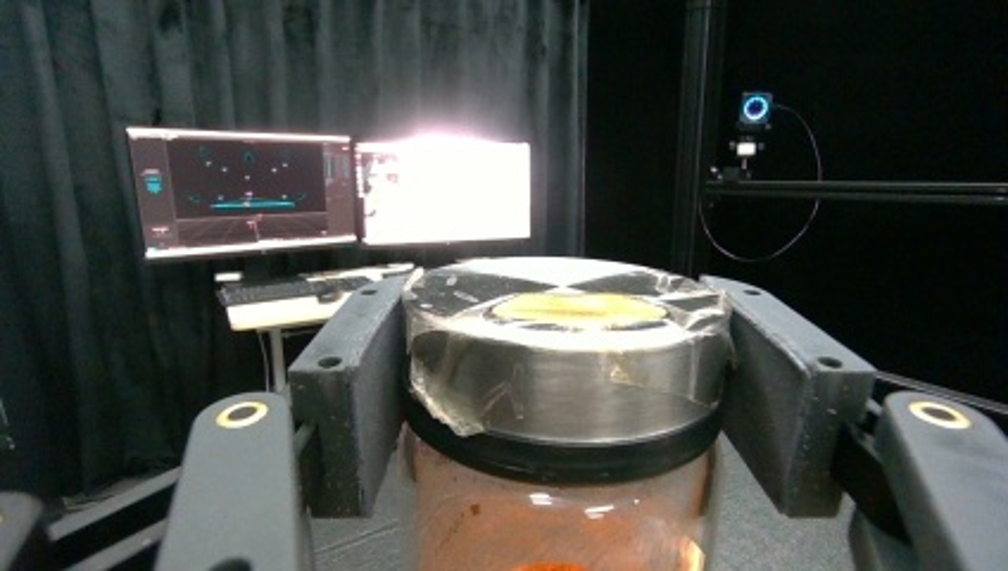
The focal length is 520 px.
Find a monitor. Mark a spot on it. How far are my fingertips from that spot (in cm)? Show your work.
Where the fingertips would meet: pixel (550, 315), depth ≈ 11.2 cm
Monitor: pixel (243, 193), depth ≈ 164.2 cm
Forward = object depth - fingertip depth = 164.2 - 11.2 = 153.0 cm
Right of the fingertips ≈ -83.5 cm
Down from the fingertips ≈ -29.9 cm
Straight-line distance = √(forward² + right² + down²) = √(153.0² + (-83.5)² + (-29.9)²) = 176.8 cm
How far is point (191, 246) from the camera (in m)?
1.576
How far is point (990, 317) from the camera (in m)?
0.978
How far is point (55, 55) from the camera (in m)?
1.523
